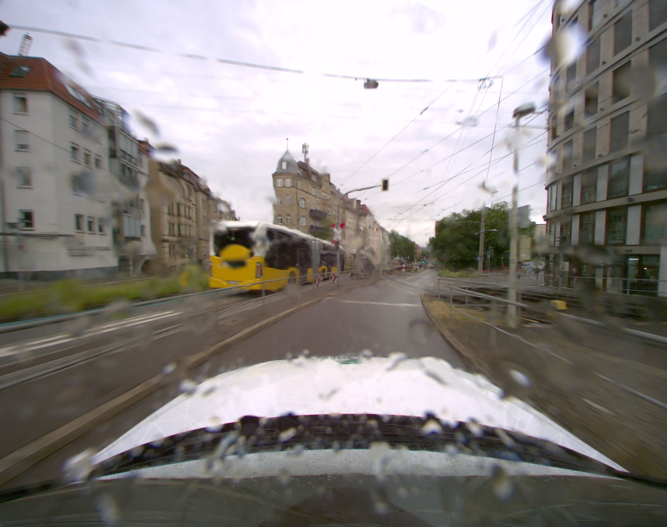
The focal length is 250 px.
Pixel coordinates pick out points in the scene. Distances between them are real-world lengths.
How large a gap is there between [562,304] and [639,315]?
248cm

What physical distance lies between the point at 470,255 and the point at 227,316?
4800 cm

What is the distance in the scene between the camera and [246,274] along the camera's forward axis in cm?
1048

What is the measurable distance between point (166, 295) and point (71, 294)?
3.00m

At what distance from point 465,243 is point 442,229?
29.4 meters

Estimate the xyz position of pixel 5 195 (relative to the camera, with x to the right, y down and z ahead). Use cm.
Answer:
(-2556, -502, 1920)

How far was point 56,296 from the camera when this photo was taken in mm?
8154

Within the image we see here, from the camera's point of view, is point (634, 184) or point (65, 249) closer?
point (634, 184)

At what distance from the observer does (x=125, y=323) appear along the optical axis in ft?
20.5

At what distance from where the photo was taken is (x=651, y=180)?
44.7 feet

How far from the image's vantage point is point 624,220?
48.6 ft

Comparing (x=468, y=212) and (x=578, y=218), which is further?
(x=468, y=212)

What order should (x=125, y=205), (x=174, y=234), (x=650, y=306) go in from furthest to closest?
(x=174, y=234) > (x=125, y=205) > (x=650, y=306)

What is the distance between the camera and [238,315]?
668 cm

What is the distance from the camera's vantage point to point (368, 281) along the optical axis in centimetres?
1986

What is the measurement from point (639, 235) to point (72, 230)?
4025 cm

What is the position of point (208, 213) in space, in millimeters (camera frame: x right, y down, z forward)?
(-29001, -10657, 55893)

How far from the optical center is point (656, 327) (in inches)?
236

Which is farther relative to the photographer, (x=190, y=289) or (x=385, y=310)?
(x=190, y=289)

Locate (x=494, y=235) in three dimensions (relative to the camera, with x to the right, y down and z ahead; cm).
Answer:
(2942, -493, 4707)

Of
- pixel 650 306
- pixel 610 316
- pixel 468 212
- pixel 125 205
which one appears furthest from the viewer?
pixel 468 212

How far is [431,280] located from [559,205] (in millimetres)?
11535

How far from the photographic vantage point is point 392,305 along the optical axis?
31.3 ft
